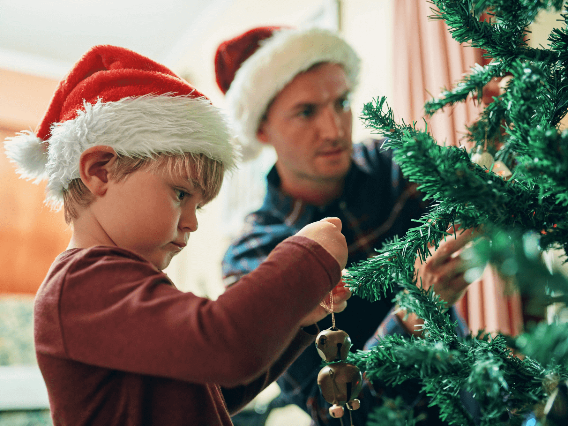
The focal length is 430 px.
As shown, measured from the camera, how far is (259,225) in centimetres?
119

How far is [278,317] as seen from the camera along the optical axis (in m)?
0.42

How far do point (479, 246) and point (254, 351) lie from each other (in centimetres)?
25

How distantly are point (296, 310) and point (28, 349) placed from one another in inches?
146

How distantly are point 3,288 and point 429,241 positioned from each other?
160 inches

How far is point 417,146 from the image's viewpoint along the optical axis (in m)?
0.33

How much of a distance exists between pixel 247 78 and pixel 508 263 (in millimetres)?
1188

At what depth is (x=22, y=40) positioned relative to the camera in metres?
3.62

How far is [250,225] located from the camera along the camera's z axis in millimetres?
1211

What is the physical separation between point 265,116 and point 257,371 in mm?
1029

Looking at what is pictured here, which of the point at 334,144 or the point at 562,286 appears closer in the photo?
the point at 562,286

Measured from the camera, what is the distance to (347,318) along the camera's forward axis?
80 centimetres

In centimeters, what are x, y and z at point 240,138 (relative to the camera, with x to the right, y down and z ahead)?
(-14, -24, 138)

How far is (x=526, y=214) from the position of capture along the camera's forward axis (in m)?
0.40

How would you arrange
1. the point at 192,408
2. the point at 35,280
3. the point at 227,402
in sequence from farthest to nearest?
1. the point at 35,280
2. the point at 227,402
3. the point at 192,408

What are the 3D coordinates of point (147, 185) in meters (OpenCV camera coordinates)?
(-0.18, -0.04, 0.57)

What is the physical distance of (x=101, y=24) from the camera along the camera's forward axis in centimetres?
336

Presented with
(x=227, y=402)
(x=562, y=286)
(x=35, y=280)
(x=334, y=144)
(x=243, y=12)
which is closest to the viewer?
(x=562, y=286)

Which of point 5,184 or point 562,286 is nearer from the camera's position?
point 562,286

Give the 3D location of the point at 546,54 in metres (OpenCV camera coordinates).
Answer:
(0.26, -0.16, 0.43)

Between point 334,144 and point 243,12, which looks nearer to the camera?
point 334,144

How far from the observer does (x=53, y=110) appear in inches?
26.3

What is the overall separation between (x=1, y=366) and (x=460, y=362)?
3736 millimetres
